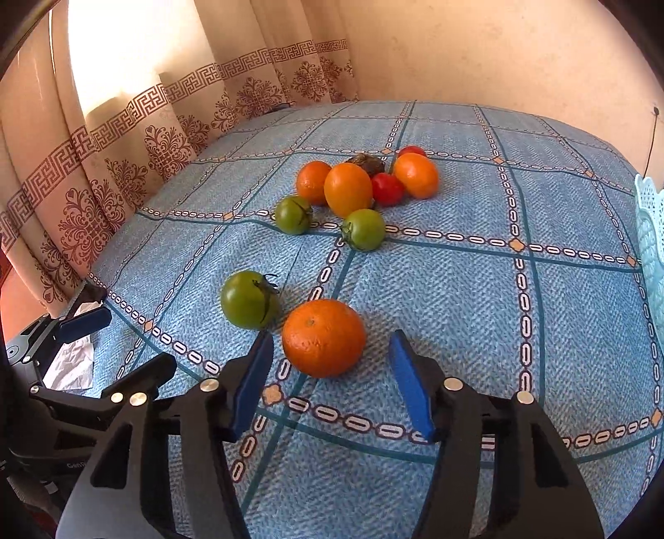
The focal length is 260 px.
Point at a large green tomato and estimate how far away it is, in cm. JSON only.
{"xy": [248, 299], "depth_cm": 13.3}
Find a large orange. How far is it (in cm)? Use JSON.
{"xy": [324, 338], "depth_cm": 10.5}
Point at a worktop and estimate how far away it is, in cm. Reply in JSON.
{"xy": [457, 290], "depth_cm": 13.4}
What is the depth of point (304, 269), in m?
0.173
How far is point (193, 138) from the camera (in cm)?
47.7
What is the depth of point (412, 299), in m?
0.139
